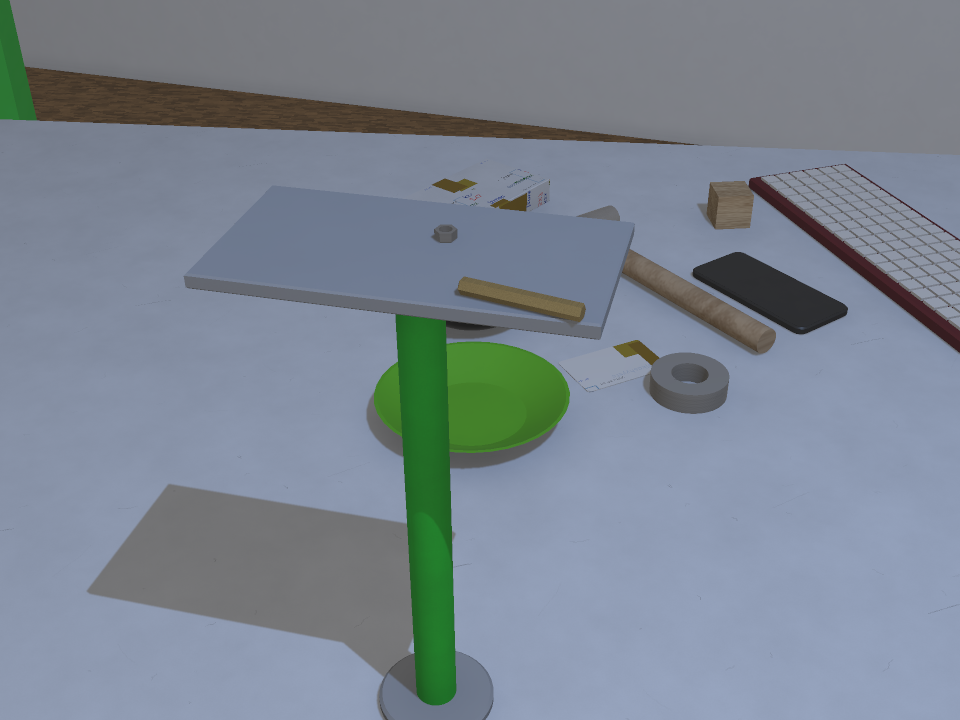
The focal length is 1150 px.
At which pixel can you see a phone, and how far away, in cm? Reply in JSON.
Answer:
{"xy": [770, 292], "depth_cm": 112.6}

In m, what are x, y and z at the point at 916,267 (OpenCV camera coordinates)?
(0.439, -0.093, 1.155)

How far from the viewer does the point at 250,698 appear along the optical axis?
717mm

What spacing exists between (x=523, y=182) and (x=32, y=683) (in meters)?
0.78

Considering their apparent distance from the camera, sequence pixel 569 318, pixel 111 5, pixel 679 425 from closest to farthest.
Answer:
pixel 569 318
pixel 679 425
pixel 111 5

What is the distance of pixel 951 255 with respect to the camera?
1169 millimetres

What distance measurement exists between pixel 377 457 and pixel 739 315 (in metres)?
0.37

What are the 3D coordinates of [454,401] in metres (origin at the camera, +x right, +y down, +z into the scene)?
(-0.022, 0.035, 0.981)

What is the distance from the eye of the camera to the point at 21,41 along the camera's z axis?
13.511 feet

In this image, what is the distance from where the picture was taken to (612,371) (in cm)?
102.4

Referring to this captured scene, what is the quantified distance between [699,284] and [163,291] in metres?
0.54

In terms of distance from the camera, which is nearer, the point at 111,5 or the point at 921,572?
the point at 921,572

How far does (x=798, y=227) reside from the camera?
1264mm

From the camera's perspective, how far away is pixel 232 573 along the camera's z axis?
2.663 feet

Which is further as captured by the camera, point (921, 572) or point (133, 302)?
point (133, 302)

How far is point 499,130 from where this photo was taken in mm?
3611

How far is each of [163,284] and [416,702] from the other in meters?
0.61

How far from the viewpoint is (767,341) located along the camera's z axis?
104.2 centimetres
